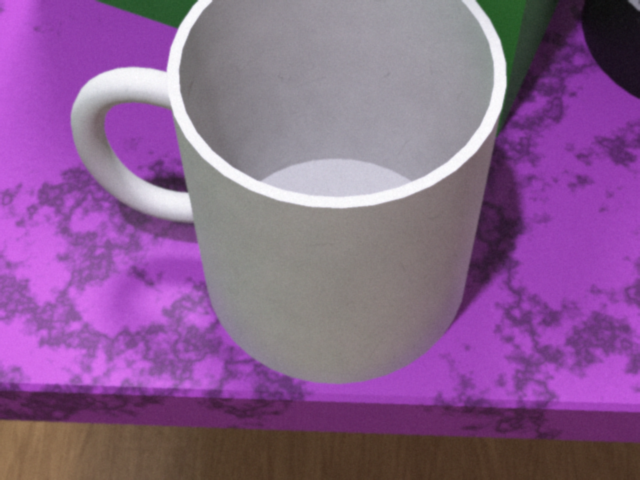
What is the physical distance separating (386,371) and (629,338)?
8.2 cm

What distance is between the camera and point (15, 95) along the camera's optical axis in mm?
427

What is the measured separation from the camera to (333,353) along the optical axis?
344 mm

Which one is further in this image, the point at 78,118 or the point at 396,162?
the point at 396,162

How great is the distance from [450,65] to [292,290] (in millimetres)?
84

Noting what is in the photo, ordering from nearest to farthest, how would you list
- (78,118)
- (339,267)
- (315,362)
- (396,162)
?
(339,267) < (78,118) < (315,362) < (396,162)

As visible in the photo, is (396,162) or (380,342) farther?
(396,162)

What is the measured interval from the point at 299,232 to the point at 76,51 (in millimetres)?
192

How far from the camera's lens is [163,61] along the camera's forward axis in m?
0.435

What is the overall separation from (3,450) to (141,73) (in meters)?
0.888

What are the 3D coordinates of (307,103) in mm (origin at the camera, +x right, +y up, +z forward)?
(-4, 46, 376)

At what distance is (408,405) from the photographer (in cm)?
36.2

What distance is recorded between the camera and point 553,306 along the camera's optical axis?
0.377 metres

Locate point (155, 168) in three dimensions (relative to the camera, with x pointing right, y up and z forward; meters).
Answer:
(-0.060, 0.026, 0.409)

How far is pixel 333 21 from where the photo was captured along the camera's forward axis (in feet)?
1.127

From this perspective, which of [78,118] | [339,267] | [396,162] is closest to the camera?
[339,267]

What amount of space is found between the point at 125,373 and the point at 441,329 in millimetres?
105

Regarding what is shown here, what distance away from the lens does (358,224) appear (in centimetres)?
28.1

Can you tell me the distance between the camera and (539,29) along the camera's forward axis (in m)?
0.419

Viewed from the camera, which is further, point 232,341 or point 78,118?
point 232,341

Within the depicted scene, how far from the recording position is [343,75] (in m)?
0.365

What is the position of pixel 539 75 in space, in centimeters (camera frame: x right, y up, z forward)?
(8.5, 6.3, 43.0)
